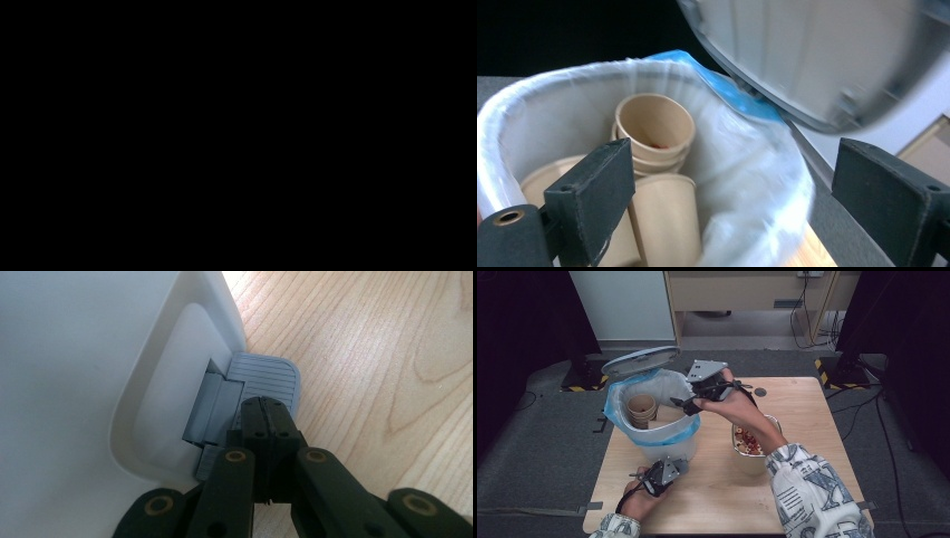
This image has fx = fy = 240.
depth of the surface at (380, 524)
Give it in m. Answer: That's 0.047 m.
Can you tell me which is farther away, the grey pedal located at (266, 380) or the surface at (144, 298)? Answer: The grey pedal located at (266, 380) is more distant.
Give me the depth of the surface at (409, 485). Give it in m. Answer: About 0.099 m from the camera.
Could you estimate how far the surface at (445, 324) is from the camera, in m? Answer: The depth is 0.118 m.
